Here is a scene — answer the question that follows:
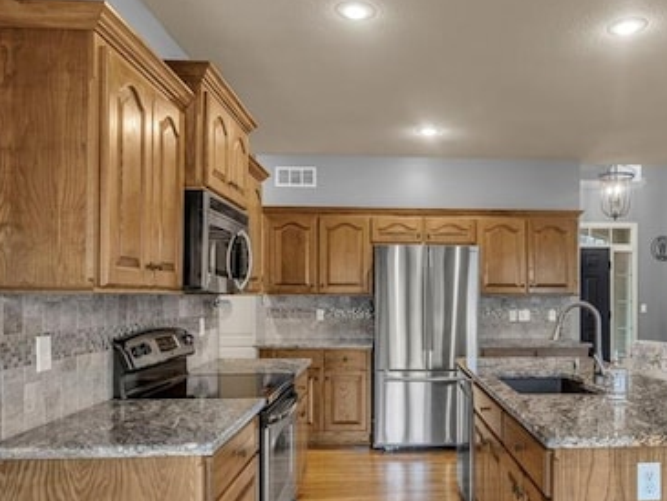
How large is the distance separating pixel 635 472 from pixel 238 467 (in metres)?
1.37

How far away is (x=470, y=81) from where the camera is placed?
139 inches

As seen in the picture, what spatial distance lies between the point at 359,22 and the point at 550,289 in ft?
10.8

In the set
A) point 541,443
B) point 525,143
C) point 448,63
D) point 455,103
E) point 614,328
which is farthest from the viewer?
point 614,328

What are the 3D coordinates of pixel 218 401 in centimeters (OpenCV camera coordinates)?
(-45, 62, 238)

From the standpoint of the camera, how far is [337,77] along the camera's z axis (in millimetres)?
3624

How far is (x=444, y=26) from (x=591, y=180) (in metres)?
7.11

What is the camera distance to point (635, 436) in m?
1.58

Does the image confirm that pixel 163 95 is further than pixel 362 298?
No

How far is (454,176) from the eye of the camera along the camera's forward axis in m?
5.48

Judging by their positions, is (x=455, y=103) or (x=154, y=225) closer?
(x=154, y=225)

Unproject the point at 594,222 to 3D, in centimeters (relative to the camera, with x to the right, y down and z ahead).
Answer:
(434, -48, 892)

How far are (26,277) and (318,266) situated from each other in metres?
3.58

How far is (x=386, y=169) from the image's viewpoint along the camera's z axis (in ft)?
18.3

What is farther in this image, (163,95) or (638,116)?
(638,116)

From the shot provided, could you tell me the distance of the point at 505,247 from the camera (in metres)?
5.16

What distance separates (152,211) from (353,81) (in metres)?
1.88

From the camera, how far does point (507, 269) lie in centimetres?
515

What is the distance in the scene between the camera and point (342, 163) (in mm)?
5625

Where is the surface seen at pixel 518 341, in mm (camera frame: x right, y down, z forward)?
(1778, 868, 5207)

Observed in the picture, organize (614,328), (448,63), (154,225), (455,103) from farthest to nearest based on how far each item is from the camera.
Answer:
1. (614,328)
2. (455,103)
3. (448,63)
4. (154,225)

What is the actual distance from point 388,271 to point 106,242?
10.2 ft

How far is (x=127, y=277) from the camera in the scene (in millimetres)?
2016
